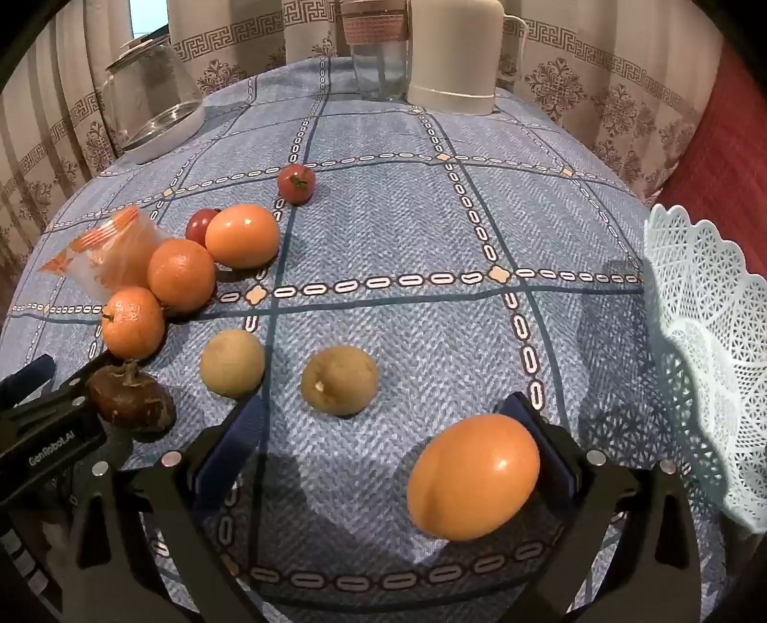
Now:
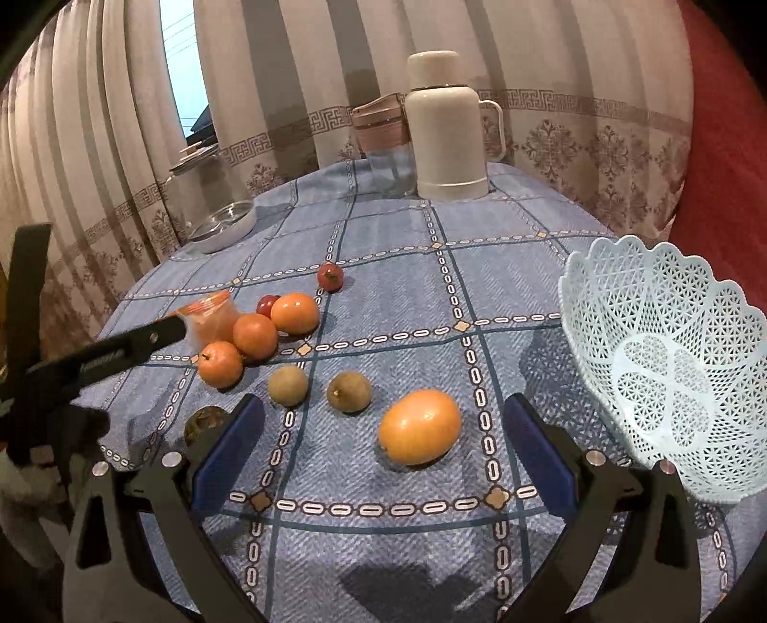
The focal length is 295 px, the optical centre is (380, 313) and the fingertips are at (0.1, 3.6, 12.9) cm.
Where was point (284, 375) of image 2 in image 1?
[226, 348]
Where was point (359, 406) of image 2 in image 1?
[357, 405]
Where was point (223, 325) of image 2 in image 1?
[133, 261]
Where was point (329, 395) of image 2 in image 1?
[305, 386]
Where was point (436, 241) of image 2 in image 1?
[442, 152]
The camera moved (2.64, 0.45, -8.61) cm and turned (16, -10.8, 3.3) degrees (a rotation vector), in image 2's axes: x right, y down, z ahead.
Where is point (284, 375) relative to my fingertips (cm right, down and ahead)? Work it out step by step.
Match in image 1: (226, 348)
Lens distortion: large, but it has little effect on this depth
Corrected for the turn = (226, 348) rotated by (-16, 10.8, -3.3) degrees = (287, 438)
Parallax in y = 438 - 375 = 63 px
Pixels from centre = 438 - 313 = 125 px
Depth = (focal length * move down - pixels from centre * move ahead) / parallax = (295 * 0.45 - 125 * (-8.61)) / 63 = (132.75 - (-1076.25)) / 63 = 1209 / 63 = 19.2 cm
Right of the camera ≈ -6.6 cm
Down from the camera ≈ 4.3 cm
Offset = (right, down, depth) - fingertips = (-6.6, 4.3, 19.2) - (0.1, 3.6, 12.9) = (-6.7, 0.7, 6.3) cm
Would the fingertips close on that exact spot? no
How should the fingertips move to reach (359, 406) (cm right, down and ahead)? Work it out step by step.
Match in image 1: (357, 405)
Lens distortion: small
Corrected for the turn = (357, 405) rotated by (-16, 10.8, -3.3) degrees = (423, 508)
Parallax in y = 508 - 406 = 102 px
Pixels from centre = 508 - 313 = 195 px
Depth = (focal length * move down - pixels from centre * move ahead) / parallax = (295 * 0.45 - 195 * (-8.61)) / 102 = (132.75 - (-1678.95)) / 102 = 1811.7 / 102 = 17.8 cm
Right of the camera ≈ -1.3 cm
Down from the camera ≈ 5.8 cm
Offset = (right, down, depth) - fingertips = (-1.3, 5.8, 17.8) - (0.1, 3.6, 12.9) = (-1.4, 2.2, 4.9) cm
Would the fingertips close on that exact spot? no
